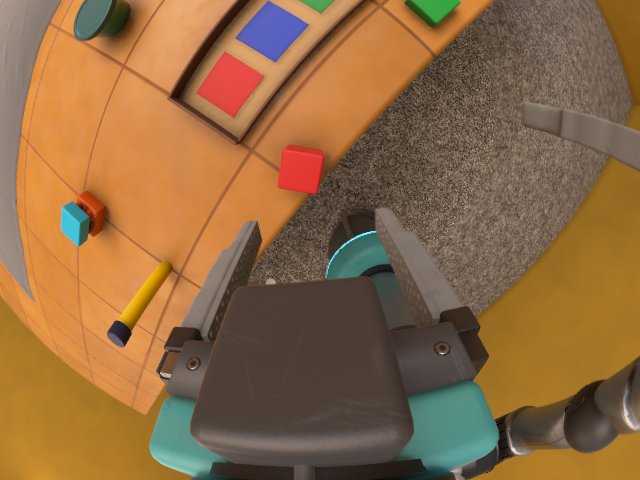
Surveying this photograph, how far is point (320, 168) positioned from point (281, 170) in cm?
3.7

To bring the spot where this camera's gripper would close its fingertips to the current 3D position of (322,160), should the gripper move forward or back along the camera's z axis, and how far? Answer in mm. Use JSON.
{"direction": "forward", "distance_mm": 50}

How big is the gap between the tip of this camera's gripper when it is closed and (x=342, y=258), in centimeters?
61.5

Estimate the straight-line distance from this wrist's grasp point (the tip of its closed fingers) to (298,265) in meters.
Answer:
1.078

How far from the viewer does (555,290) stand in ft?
3.420

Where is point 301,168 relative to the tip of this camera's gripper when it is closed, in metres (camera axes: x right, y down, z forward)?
(-0.015, -0.056, 0.053)

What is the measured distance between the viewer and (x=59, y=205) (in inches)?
10.17

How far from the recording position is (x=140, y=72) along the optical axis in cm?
18.8

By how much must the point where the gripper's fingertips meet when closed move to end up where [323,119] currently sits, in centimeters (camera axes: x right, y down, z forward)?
(0.6, -11.6, 6.6)

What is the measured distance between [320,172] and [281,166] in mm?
37

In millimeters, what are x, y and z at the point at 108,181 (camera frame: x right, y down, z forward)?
(-303, -84, 251)

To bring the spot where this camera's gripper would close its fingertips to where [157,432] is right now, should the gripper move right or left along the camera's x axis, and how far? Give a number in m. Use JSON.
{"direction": "left", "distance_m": 0.036}

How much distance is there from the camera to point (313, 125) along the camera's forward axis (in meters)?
0.238

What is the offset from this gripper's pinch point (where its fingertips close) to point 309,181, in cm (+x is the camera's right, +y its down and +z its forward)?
(-0.8, -4.5, 5.9)

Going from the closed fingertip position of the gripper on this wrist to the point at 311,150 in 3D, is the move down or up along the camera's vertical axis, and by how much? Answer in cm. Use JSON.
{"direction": "up", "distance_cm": 7.8}

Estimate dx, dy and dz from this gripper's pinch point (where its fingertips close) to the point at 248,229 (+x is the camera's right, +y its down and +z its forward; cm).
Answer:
(-4.4, 0.4, -1.5)

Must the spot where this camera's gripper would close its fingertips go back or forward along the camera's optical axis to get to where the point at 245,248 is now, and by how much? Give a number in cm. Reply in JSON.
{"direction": "back", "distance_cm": 3.4}

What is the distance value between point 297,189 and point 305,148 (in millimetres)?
45

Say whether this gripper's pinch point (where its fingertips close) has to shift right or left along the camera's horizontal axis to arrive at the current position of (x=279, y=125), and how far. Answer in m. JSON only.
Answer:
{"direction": "left", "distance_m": 0.041}

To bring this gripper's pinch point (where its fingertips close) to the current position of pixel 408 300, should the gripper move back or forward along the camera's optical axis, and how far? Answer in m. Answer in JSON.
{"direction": "back", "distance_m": 0.066}
